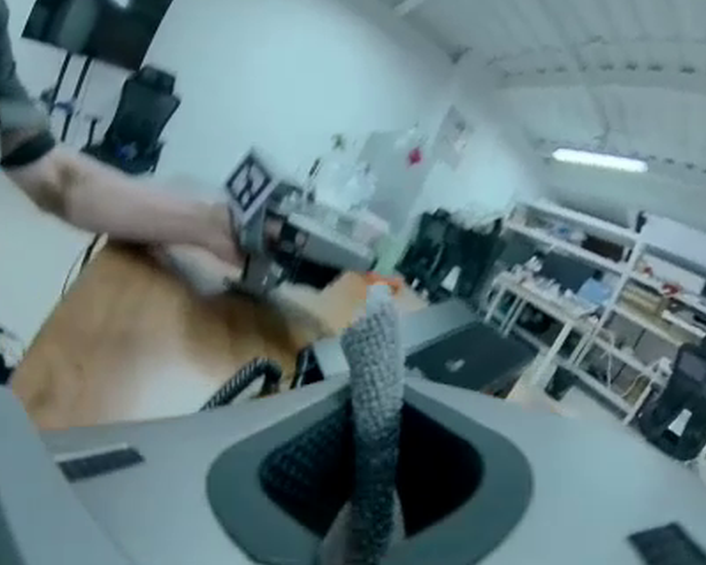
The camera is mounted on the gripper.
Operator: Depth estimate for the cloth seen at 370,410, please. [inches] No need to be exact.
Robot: ~4 inches
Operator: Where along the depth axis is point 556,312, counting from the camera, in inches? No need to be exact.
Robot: ~81 inches
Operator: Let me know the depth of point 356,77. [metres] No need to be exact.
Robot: ~2.11 metres
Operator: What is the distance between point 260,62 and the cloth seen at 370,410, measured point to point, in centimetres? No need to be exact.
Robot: ~272 centimetres
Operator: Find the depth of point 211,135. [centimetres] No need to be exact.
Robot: ~200 centimetres
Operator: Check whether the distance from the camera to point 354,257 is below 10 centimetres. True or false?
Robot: False
